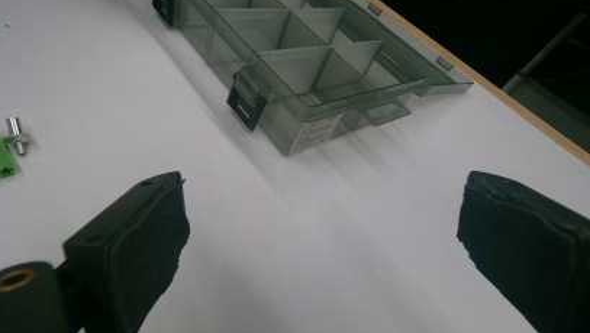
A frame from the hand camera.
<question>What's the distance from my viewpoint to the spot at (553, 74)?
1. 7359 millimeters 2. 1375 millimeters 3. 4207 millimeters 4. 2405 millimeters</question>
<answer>2. 1375 millimeters</answer>
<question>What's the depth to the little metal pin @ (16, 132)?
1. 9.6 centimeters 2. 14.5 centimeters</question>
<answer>2. 14.5 centimeters</answer>
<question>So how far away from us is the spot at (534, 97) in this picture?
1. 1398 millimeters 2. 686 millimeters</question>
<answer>1. 1398 millimeters</answer>
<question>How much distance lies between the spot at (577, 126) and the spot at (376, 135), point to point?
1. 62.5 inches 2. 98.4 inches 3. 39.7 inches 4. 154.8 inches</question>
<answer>1. 62.5 inches</answer>
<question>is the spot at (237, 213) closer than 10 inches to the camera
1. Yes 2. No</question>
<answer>1. Yes</answer>
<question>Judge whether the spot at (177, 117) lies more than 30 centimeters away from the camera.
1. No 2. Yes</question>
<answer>1. No</answer>
